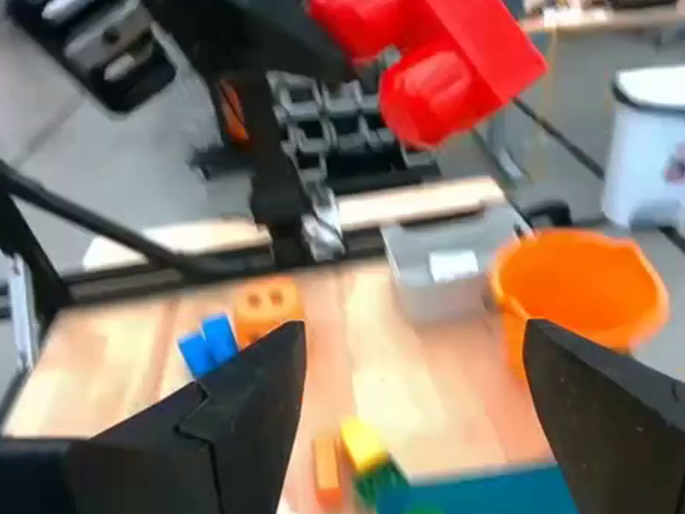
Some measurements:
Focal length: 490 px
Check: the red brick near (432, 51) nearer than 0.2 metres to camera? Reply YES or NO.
YES.

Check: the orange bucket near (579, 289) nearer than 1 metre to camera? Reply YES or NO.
YES.

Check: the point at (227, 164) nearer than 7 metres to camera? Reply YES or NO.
YES.

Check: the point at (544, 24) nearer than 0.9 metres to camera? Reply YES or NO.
NO.

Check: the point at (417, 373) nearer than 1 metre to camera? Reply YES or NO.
YES.

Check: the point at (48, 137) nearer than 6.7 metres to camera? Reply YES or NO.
YES.

